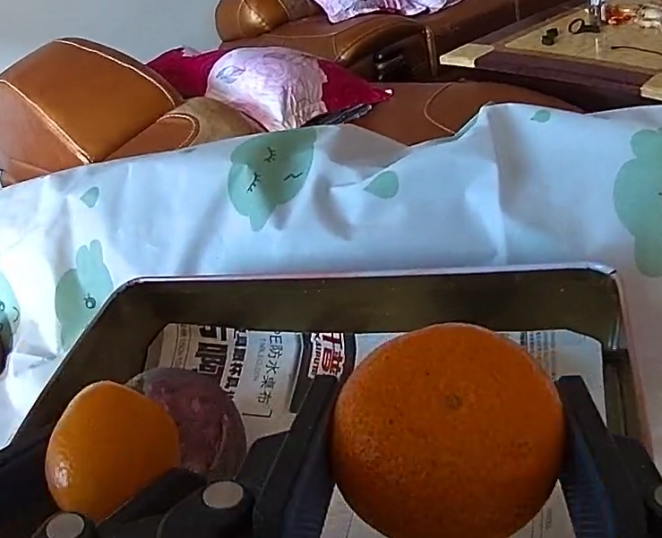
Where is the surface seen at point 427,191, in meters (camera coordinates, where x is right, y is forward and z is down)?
(0.037, 0.211, -0.030)

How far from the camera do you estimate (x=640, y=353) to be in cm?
17.5

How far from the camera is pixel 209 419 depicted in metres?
0.17

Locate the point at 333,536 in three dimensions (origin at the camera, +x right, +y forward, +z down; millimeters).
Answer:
(-2, 161, 85)

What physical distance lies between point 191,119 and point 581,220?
1.05m

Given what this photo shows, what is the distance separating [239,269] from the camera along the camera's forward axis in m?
0.24

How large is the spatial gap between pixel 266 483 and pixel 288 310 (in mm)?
130

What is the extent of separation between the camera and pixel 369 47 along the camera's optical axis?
1928 mm

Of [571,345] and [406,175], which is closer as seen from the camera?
[571,345]

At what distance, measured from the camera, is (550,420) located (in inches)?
3.60

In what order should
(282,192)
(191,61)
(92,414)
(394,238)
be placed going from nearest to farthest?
(92,414) → (394,238) → (282,192) → (191,61)

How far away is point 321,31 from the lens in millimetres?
2024

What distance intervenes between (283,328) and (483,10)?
2442mm

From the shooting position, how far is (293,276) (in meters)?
0.20

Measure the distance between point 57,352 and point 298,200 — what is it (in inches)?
6.50

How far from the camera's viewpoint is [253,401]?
0.707ft

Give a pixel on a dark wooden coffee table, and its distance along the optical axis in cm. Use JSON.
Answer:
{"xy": [616, 51], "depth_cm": 129.6}

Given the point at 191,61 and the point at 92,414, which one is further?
the point at 191,61
